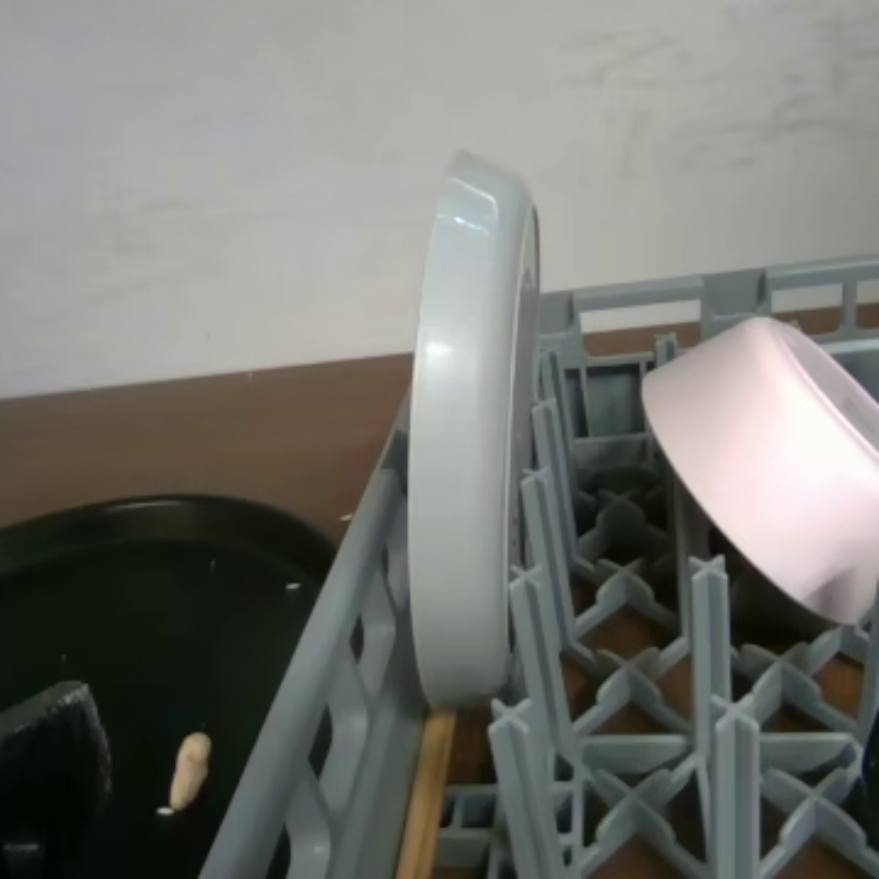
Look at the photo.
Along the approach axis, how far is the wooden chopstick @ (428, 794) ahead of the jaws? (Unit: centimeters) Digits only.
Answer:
11.0
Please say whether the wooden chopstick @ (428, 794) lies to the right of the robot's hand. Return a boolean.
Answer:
false
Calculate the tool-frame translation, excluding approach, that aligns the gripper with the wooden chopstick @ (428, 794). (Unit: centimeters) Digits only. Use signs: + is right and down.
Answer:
-1.5, 13.8
